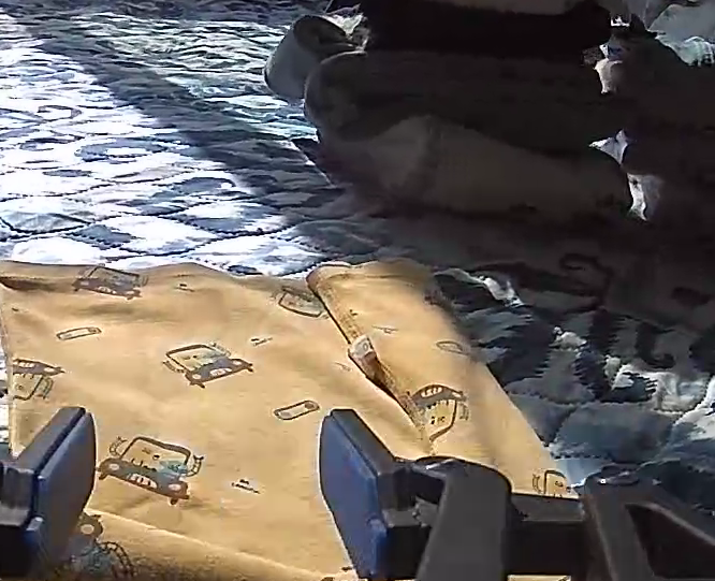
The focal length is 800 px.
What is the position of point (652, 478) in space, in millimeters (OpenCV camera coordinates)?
(127, 80, 319)

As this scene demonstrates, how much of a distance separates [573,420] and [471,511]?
10.75 inches

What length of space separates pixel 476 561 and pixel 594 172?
530 mm

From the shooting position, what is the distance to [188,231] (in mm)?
444

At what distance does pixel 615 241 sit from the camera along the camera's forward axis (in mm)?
564

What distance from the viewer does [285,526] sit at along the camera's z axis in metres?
0.254

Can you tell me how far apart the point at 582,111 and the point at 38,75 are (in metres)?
0.496

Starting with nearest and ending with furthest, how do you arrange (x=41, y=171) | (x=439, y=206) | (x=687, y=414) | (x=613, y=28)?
1. (x=687, y=414)
2. (x=41, y=171)
3. (x=439, y=206)
4. (x=613, y=28)

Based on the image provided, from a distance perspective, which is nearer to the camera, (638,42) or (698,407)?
(698,407)

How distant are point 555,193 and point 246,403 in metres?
0.332

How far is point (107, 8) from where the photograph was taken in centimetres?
112.5

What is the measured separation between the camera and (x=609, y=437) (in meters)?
0.343

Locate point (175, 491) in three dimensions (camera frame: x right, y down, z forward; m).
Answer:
(-0.058, 0.067, 0.254)

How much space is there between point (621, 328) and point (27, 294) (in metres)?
0.315

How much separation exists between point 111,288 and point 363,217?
199mm

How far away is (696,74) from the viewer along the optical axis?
0.574 meters

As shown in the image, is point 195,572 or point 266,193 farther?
point 266,193

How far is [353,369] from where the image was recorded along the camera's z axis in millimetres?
345

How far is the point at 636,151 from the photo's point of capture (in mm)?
622

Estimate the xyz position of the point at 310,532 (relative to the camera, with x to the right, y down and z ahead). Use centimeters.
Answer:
(-1.3, 7.9, 25.5)

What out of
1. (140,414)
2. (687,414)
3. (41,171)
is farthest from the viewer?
(41,171)

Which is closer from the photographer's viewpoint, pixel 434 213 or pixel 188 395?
pixel 188 395

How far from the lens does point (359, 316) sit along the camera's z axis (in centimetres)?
37.5
